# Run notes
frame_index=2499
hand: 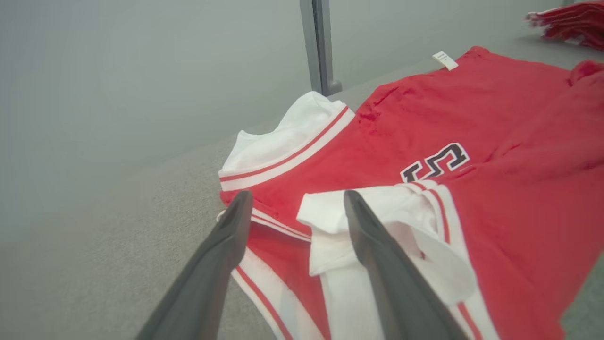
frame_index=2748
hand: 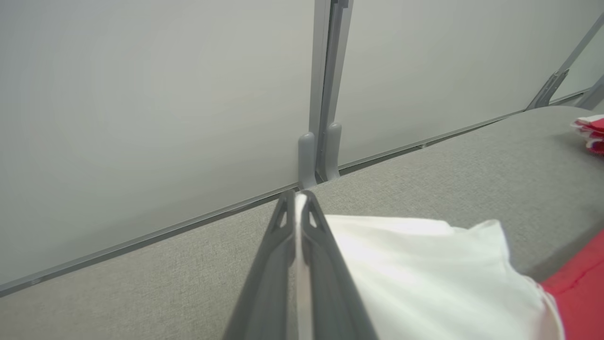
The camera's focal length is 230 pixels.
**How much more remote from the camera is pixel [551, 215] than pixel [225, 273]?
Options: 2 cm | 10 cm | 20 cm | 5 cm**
5 cm

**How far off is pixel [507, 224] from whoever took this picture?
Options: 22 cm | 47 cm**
22 cm

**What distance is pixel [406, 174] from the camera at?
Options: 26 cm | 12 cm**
26 cm

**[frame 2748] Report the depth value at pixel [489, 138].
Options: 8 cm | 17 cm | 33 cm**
33 cm

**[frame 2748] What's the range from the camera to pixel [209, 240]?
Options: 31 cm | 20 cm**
20 cm

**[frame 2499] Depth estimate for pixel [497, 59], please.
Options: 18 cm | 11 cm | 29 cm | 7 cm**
29 cm

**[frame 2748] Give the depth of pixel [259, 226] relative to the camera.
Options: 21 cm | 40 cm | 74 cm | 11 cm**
21 cm

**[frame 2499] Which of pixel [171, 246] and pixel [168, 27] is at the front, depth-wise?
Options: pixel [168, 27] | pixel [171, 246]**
pixel [171, 246]

